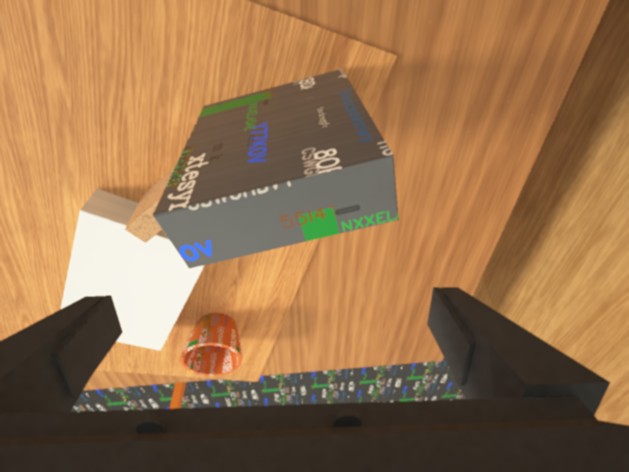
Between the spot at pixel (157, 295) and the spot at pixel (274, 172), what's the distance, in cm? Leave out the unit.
24.4
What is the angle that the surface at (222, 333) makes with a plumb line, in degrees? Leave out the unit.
11
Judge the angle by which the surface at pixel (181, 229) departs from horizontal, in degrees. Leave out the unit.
0
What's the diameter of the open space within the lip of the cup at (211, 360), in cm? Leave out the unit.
6.1
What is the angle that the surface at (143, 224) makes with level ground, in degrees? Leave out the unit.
0
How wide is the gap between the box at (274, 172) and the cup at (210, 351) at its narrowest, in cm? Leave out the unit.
20.6
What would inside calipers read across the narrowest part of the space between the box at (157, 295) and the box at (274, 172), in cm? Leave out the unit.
8.4
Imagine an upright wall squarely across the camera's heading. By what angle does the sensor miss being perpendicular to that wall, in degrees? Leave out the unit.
40
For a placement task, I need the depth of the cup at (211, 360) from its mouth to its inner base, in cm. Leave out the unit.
4.6
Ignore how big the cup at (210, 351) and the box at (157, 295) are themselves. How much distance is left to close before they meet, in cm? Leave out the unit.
2.0
